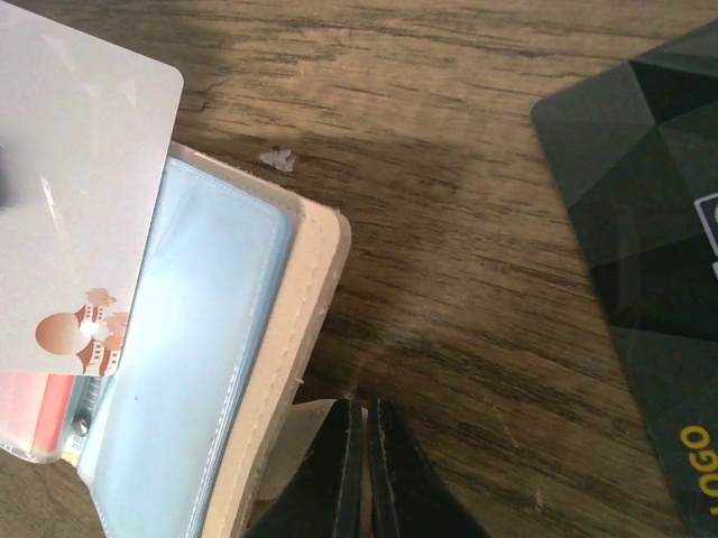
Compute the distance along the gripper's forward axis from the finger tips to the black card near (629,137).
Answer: 1.1 centimetres.
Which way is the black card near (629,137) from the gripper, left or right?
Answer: Right.
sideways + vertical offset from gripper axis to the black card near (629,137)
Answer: Right 4.8 centimetres; up 6.0 centimetres.
